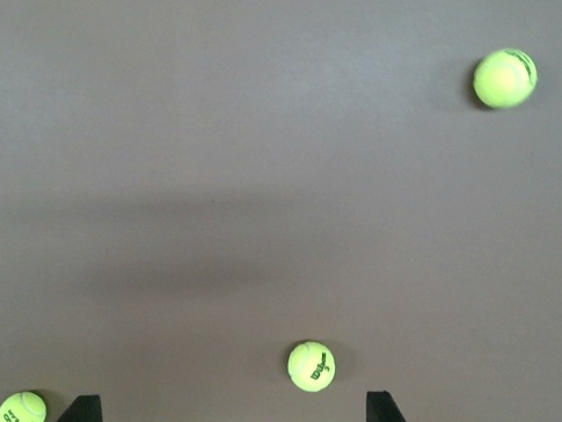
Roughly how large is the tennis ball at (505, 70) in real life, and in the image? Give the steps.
Actual size ≈ 6.6 cm
Endpoints: (505, 49), (505, 107)
Size in pixels = 107 − 49 = 58 px
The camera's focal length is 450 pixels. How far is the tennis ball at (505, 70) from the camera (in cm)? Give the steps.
Distance from the camera = focal length × actual size ÷ size in pixels = 450 × 6.6 ÷ 58 = 51.2 cm
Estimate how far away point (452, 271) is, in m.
0.640
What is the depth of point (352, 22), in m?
0.569
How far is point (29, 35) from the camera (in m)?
0.596
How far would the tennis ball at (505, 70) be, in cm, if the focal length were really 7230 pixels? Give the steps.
Distance from the camera = focal length × actual size ÷ size in pixels = 7230 × 6.6 ÷ 58 = 822.7 cm
